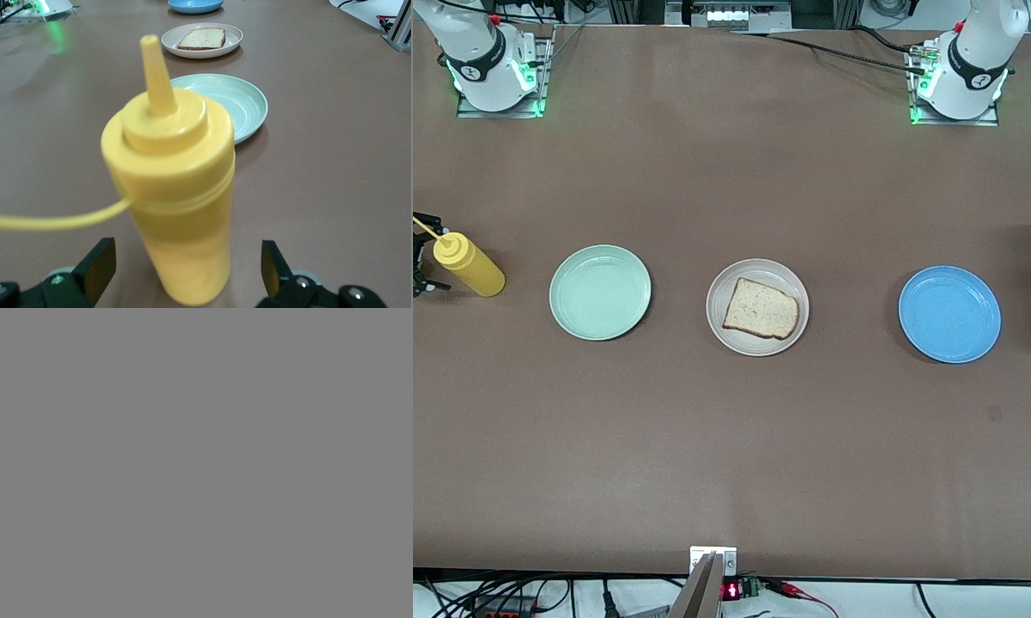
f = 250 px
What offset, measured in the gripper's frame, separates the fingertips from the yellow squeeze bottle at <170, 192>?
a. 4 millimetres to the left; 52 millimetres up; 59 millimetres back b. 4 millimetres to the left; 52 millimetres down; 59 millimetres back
a
